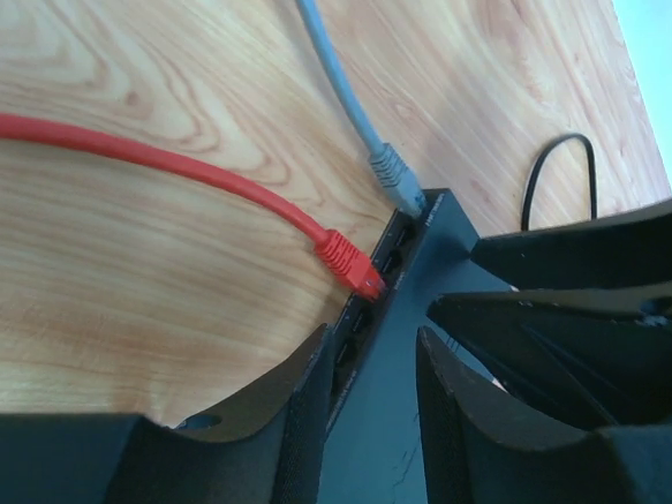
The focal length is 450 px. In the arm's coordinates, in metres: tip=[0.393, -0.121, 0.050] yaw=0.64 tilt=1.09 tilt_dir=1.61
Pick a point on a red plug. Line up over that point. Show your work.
Red plug: at (347, 262)
Where the gripper would land: (299, 329)
Gap right in the picture ≈ 0.010 m
Gap up in the picture ≈ 0.026 m
Picture right, in the arm's axes = (cos(yaw), sin(yaw)) = (cos(0.64), sin(0.64)) = (0.802, 0.597)
Picture up, in the arm's axes = (-sin(yaw), cos(yaw)) = (-0.597, 0.802)
Move = gap right × picture right + gap up × picture up = 0.010 × (0.802, 0.597) + 0.026 × (-0.597, 0.802) = (-0.008, 0.027) m
Goal = tip + move = (0.393, -0.121) + (-0.008, 0.027) = (0.385, -0.094) m
Distance to move = √((-0.008)² + 0.027²) = 0.028 m
Already lined up (within 0.02 m)? 0.028 ≥ 0.02, so no
